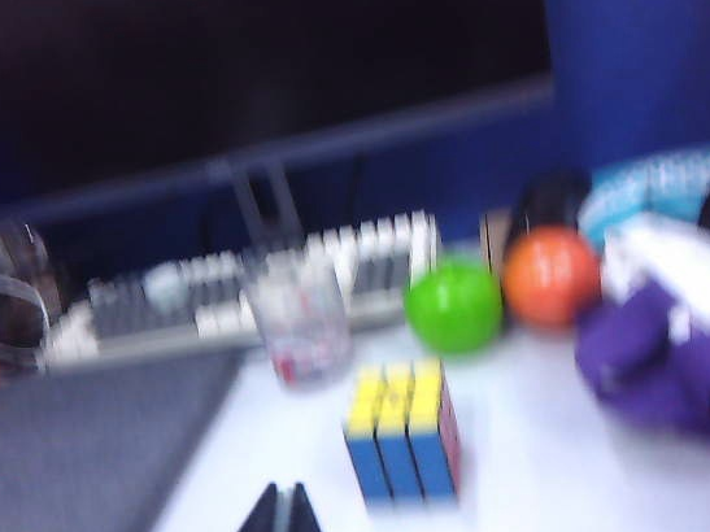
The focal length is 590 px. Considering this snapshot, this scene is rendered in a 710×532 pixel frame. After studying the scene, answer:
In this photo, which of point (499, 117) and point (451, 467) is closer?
point (451, 467)

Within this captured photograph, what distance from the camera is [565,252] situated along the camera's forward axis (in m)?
0.458

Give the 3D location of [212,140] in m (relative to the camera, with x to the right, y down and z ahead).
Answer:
(-0.133, -0.117, 0.548)

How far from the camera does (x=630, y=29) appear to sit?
582 millimetres

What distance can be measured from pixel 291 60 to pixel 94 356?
369mm

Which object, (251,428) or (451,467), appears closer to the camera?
(451,467)

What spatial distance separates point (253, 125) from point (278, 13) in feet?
0.321

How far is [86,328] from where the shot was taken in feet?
2.164

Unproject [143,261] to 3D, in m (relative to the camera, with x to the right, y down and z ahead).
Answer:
(-0.270, -0.006, 0.749)

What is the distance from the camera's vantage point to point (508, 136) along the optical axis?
2.093ft

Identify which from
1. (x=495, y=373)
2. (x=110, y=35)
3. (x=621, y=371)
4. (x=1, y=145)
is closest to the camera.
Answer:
(x=621, y=371)

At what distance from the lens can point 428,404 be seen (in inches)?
13.68

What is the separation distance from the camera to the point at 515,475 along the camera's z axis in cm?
35.9

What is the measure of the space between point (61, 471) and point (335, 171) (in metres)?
0.401

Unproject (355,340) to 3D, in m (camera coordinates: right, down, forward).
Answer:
(0.000, 0.072, 0.565)

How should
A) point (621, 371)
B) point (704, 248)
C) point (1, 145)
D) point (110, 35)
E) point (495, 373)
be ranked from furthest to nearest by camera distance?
point (1, 145)
point (110, 35)
point (495, 373)
point (704, 248)
point (621, 371)

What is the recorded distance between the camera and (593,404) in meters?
0.400

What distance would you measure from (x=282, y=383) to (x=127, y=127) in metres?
0.281

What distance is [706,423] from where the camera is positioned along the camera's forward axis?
33.1 centimetres

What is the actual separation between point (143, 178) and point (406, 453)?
0.383m

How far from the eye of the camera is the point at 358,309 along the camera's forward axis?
0.550 meters

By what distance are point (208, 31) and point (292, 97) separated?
9.0 centimetres

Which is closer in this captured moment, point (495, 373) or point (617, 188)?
point (495, 373)
